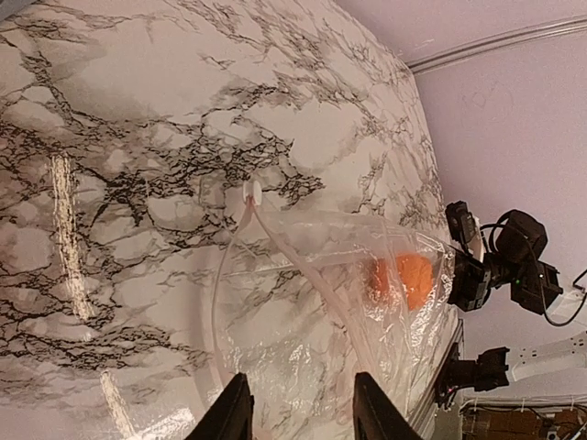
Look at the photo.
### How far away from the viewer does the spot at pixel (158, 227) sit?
About 16.7 centimetres from the camera.

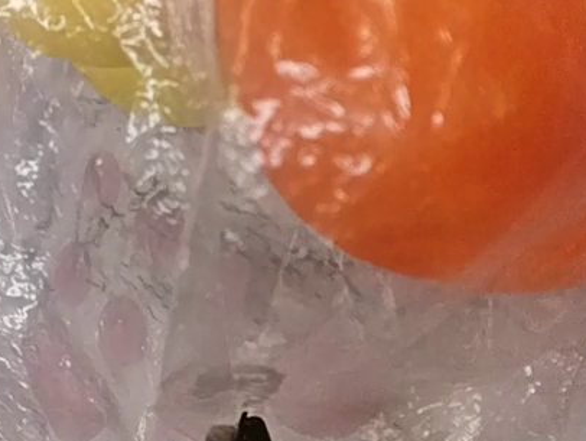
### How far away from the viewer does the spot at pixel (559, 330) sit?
About 8.8 centimetres from the camera.

